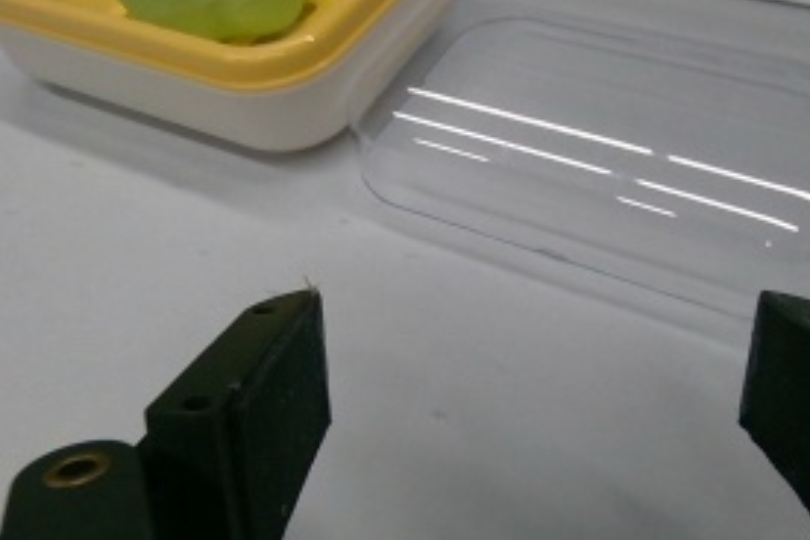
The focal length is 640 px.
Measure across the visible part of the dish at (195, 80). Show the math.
Real size ≈ 12.4 cm
Edges: (10, 54), (406, 54)
Apparent size = 406 − 10 = 396 px
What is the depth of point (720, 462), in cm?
12.7
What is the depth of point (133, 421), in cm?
13.9
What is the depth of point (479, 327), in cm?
14.8
